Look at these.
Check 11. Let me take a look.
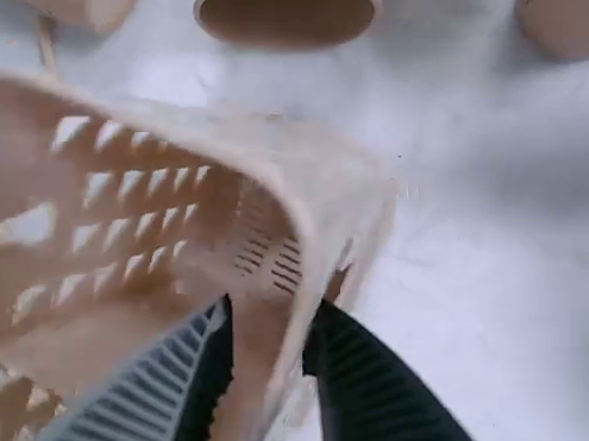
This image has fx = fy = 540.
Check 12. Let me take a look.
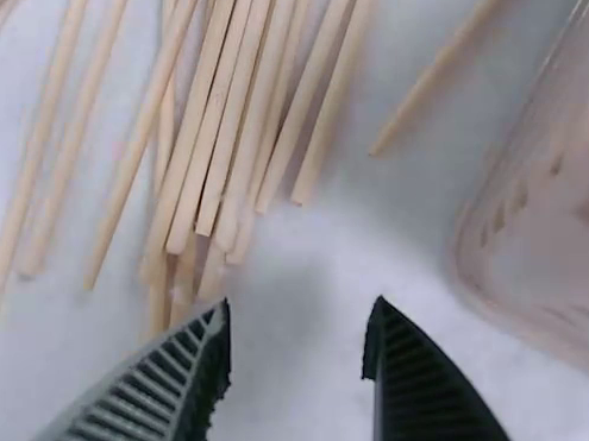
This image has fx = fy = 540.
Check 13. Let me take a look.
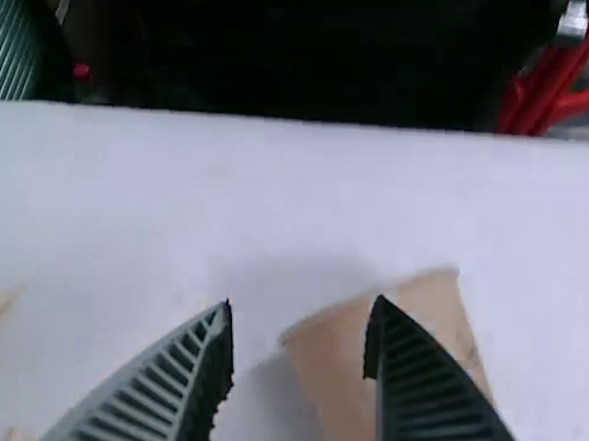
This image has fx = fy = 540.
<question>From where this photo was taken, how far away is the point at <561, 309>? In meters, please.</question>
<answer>0.264 metres.</answer>
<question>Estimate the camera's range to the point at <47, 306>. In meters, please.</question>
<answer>0.250 metres.</answer>
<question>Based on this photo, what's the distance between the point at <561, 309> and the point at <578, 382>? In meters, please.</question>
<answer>0.033 metres.</answer>
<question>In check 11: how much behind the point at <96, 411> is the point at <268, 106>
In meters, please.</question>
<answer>0.186 metres.</answer>
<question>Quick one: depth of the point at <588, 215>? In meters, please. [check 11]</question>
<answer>0.261 metres.</answer>
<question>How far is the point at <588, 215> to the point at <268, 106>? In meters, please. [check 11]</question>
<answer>0.162 metres.</answer>
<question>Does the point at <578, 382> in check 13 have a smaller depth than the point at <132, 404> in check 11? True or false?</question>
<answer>False.</answer>
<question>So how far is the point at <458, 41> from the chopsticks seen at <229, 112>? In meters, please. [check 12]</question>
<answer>0.073 metres.</answer>
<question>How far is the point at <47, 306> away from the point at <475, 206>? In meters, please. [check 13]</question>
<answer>0.220 metres.</answer>
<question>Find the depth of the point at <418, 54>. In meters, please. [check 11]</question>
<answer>0.262 metres.</answer>
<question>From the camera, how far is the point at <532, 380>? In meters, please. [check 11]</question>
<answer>0.271 metres.</answer>
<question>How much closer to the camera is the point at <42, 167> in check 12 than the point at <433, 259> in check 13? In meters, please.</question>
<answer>0.083 metres.</answer>
